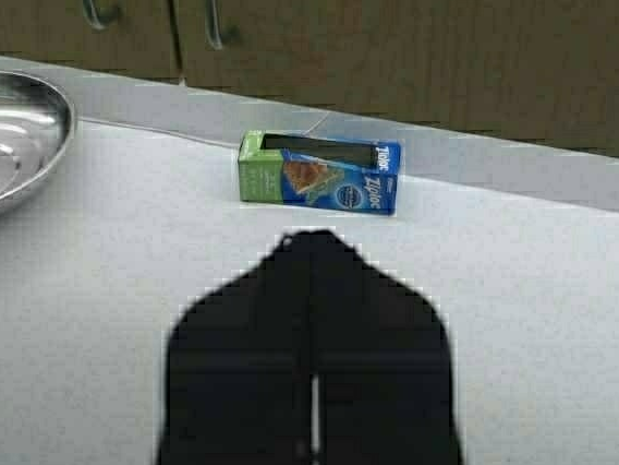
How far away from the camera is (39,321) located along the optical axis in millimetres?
673

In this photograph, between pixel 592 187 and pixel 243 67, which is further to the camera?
pixel 592 187

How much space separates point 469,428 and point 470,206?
0.881 ft

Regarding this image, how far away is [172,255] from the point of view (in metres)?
0.727

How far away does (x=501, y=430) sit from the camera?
0.590 metres

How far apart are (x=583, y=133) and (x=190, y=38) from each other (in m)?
0.221

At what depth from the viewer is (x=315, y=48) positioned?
1.229 ft

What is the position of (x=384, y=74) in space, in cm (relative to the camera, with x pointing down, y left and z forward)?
(-8.5, -4.0, 37.4)

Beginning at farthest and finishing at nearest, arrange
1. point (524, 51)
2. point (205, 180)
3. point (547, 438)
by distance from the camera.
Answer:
1. point (205, 180)
2. point (547, 438)
3. point (524, 51)

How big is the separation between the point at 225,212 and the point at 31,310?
0.713 feet

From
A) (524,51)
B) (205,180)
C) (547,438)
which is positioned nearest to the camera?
(524,51)

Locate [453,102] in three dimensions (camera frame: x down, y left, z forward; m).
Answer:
(-0.070, -0.078, 0.373)

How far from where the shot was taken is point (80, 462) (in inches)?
22.74

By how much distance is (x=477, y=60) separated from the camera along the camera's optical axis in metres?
0.354

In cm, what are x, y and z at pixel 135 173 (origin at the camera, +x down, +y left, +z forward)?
(-6.9, 20.0, 81.3)

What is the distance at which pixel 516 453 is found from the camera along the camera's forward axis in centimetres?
57.6

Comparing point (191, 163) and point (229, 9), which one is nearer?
point (229, 9)

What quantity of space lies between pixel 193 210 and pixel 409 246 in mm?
237

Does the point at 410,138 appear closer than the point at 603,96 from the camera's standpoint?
No

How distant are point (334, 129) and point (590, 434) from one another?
399mm

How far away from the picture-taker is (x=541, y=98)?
357 mm

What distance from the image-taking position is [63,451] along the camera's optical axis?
584 millimetres

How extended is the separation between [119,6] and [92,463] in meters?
0.371
